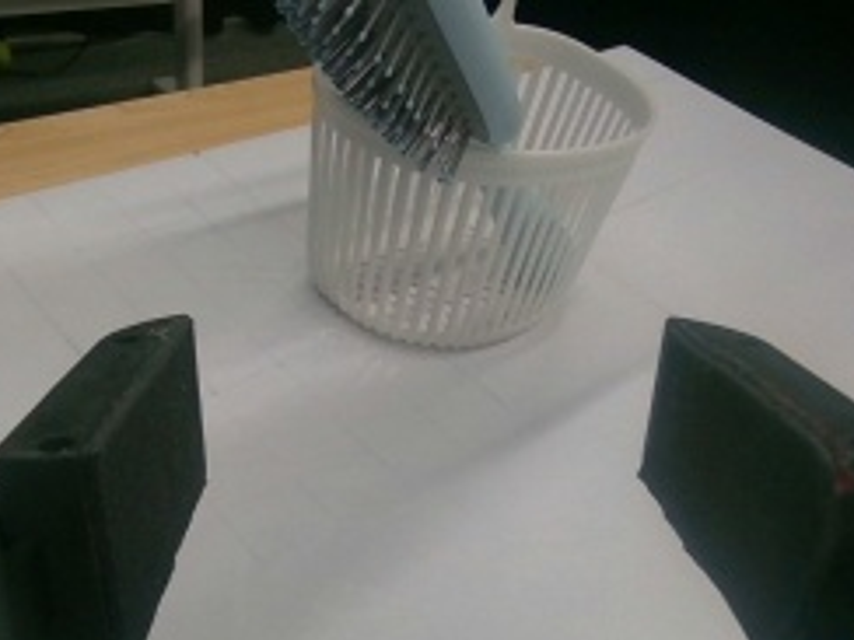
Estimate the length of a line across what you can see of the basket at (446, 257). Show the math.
True span ≈ 11.8 cm
Edge pixels: (309, 187), (617, 187)
Span in the image = 617 − 309 = 308 px
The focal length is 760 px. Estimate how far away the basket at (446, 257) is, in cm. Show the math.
Distance = focal length × true span / span in the image = 760 × 11.8 / 308 = 29.1 cm
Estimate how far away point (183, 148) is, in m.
0.432
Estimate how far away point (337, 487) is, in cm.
26.0
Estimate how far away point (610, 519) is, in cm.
27.2
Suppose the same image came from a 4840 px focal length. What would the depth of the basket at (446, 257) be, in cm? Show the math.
Distance = focal length × true span / span in the image = 4840 × 11.8 / 308 = 185.4 cm
